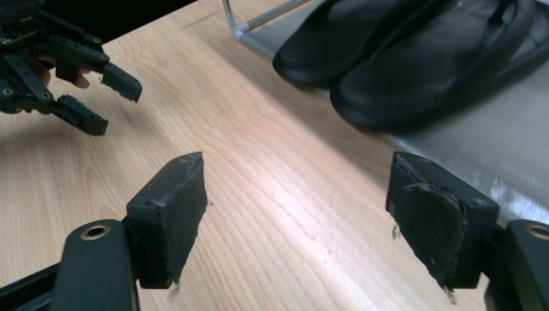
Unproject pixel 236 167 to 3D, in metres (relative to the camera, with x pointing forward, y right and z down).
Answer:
(0.261, -0.034, 0.011)

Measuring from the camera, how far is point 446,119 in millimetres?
248

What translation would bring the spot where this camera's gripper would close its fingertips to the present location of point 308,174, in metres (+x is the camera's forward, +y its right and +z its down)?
(0.131, 0.022, 0.007)

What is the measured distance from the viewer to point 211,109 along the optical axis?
31.7cm

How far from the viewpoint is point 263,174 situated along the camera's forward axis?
0.823ft

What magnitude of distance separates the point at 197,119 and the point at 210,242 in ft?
0.474

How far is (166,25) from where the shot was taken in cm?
46.6

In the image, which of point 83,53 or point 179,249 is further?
point 83,53

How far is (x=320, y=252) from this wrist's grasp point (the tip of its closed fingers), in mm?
111

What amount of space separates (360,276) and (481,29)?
273mm

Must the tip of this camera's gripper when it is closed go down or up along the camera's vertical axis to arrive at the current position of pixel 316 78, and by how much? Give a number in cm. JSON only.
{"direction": "up", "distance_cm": 8.3}

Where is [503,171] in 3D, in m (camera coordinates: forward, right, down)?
(0.211, 0.174, 0.012)

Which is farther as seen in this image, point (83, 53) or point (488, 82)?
point (83, 53)

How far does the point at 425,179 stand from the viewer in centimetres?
8.1

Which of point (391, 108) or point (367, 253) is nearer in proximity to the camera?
point (367, 253)

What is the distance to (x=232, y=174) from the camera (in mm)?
257

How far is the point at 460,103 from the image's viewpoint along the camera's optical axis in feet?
0.744

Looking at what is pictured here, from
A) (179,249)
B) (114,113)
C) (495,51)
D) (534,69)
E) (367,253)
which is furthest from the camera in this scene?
(114,113)

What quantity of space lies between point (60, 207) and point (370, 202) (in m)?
0.285

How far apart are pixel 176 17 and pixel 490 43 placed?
0.447 m

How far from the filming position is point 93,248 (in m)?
0.060

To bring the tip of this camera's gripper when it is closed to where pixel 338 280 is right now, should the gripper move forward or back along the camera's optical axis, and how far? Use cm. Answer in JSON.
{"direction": "forward", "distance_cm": 7.6}

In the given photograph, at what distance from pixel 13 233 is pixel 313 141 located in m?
0.290

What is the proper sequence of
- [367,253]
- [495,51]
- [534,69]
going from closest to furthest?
[367,253] → [495,51] → [534,69]

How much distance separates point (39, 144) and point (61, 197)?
0.341 ft

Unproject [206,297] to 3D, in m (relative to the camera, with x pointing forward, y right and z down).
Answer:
(0.196, -0.047, 0.099)

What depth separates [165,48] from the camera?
0.419 metres
